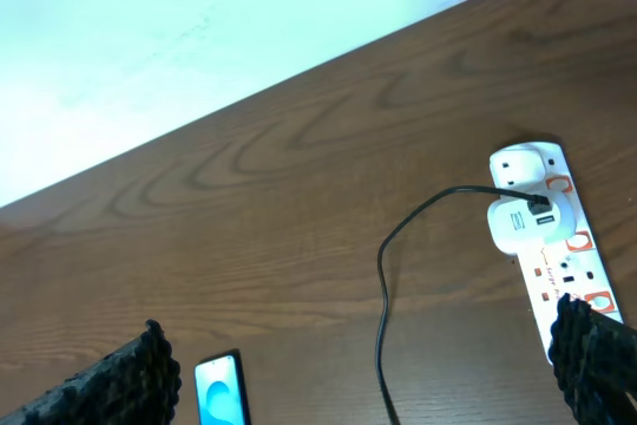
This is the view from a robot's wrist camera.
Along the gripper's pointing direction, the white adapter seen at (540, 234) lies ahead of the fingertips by 21 cm.
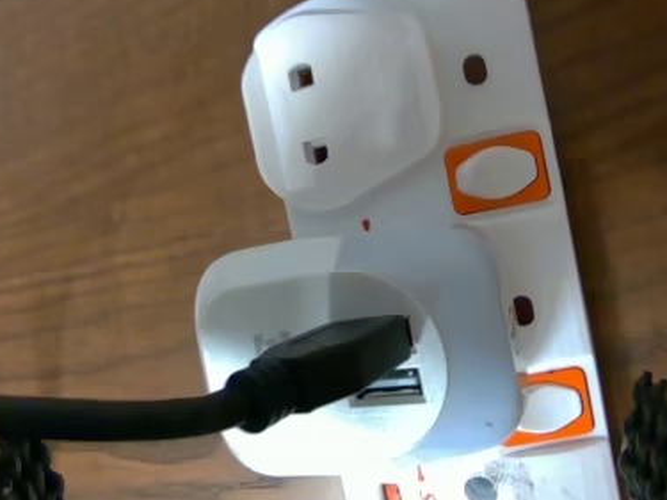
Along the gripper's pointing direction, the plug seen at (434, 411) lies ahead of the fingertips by 1 cm.
